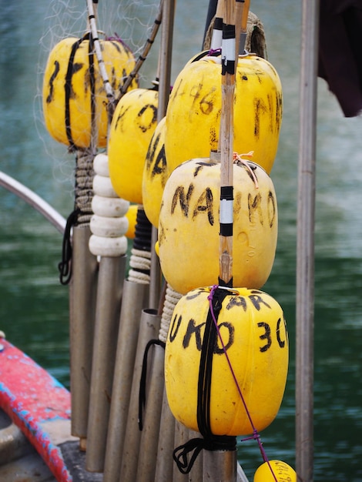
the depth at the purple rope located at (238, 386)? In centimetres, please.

Roughly 245.2 cm.

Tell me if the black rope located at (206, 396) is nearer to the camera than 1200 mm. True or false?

False.

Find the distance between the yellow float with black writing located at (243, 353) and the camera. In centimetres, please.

Roughly 244.8 cm.

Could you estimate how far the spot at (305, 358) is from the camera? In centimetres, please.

Roughly 242.8 cm.

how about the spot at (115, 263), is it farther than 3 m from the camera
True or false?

True.

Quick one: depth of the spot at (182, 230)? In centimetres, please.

Roughly 259.7 cm.

